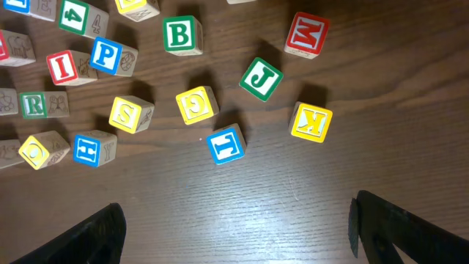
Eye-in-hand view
[request] Pulling the wooden block at column 45, row 149 to centre it in the picture: is the trailing edge its left or right side?
[reply] Left.
[request] If a horizontal line swept down the image from its top edge, which would it touch first, the wooden cube at column 17, row 52 or the wooden block at column 45, row 149?
[reply] The wooden cube.
[request] Zoomed in at the top of this image and scrolling down, which of the wooden cube at column 17, row 52 or the wooden block at column 45, row 149 comes into view first?
[reply] The wooden cube.
